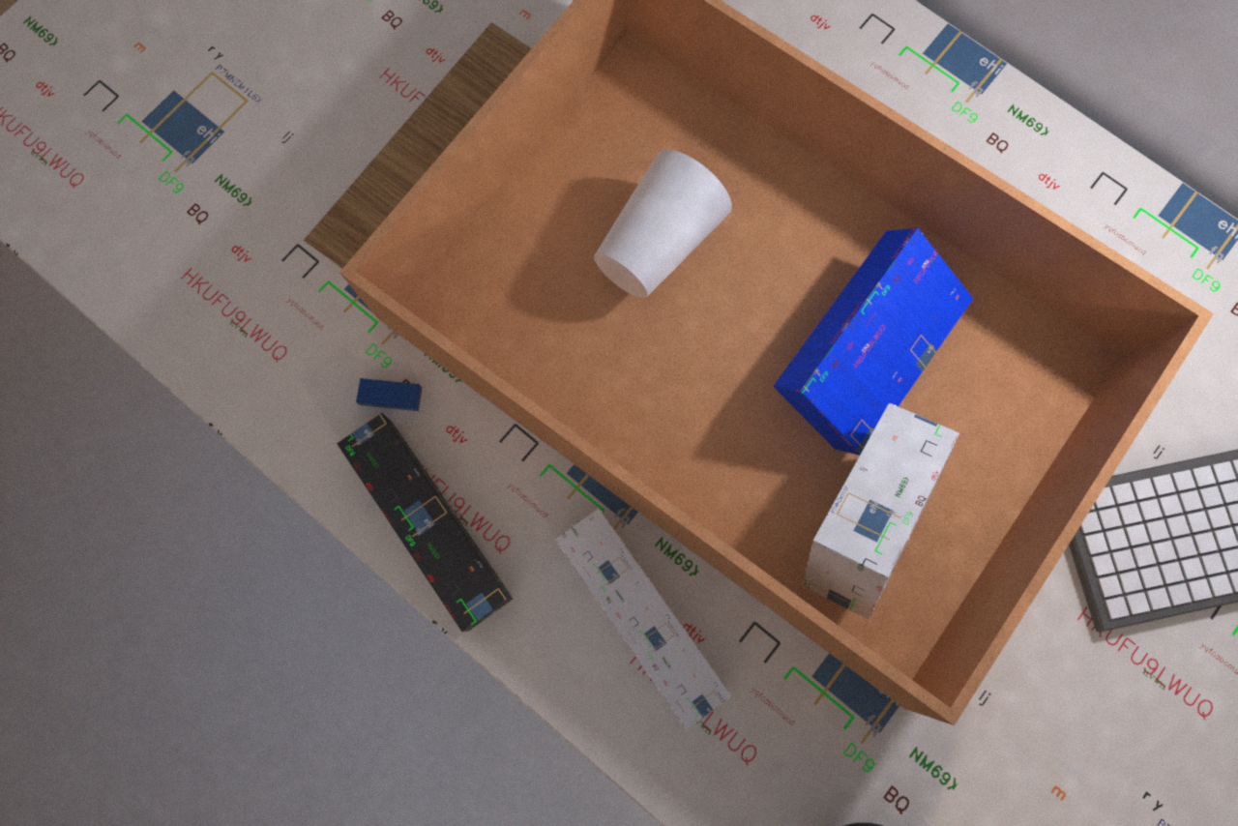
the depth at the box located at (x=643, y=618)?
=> about 0.762 m
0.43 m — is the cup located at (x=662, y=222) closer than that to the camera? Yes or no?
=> no
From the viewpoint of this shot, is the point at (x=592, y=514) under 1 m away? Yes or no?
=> yes
